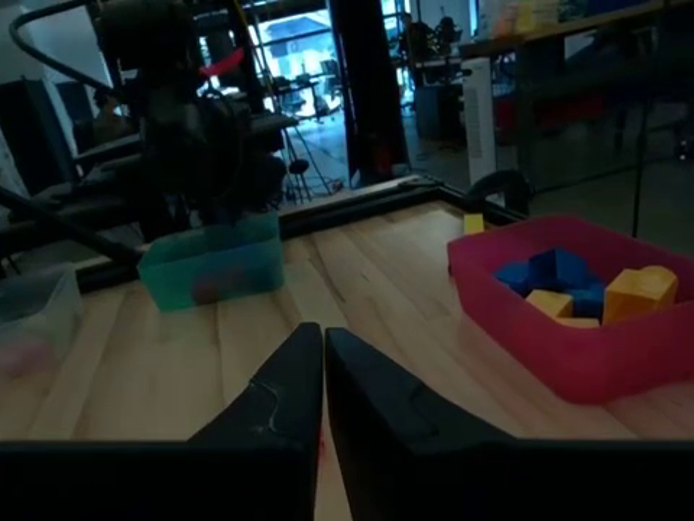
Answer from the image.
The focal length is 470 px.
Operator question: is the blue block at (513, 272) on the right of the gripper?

yes

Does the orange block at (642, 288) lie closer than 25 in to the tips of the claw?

yes

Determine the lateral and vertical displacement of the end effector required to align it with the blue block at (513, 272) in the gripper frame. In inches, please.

right: 8.2 and down: 4.2

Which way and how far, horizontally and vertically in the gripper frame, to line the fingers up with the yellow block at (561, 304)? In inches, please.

right: 8.4 and down: 4.2

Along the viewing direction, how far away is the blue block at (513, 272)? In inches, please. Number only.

17.3

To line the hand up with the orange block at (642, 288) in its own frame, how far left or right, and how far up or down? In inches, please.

right: 9.1 and down: 2.8

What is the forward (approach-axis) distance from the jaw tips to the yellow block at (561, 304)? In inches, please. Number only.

9.6

